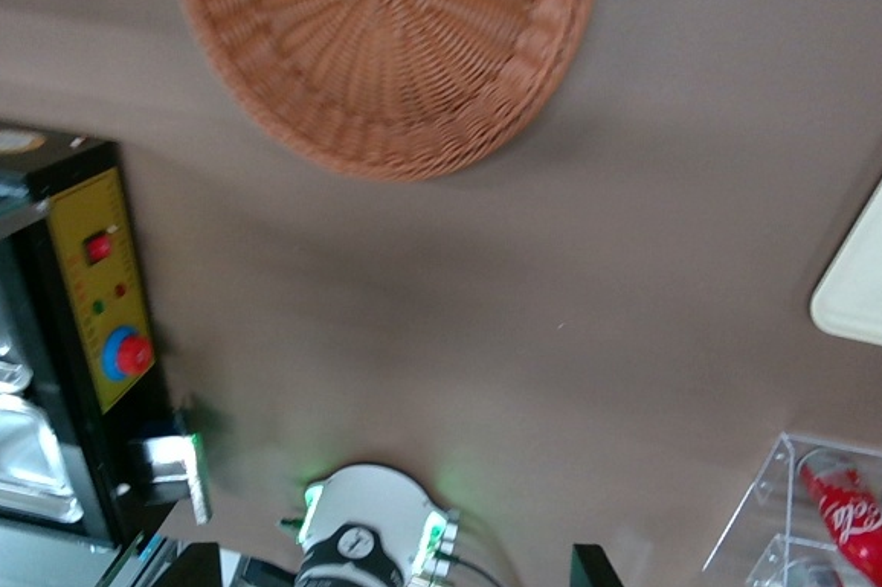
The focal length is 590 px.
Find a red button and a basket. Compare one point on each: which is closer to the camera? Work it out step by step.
Red button: pixel (133, 356), depth: about 61.1 cm
Basket: pixel (385, 84), depth: about 48.3 cm
Depths: 48.3 < 61.1
Answer: basket
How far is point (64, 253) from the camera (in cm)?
51.4
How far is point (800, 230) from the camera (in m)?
0.502
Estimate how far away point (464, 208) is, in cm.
54.2
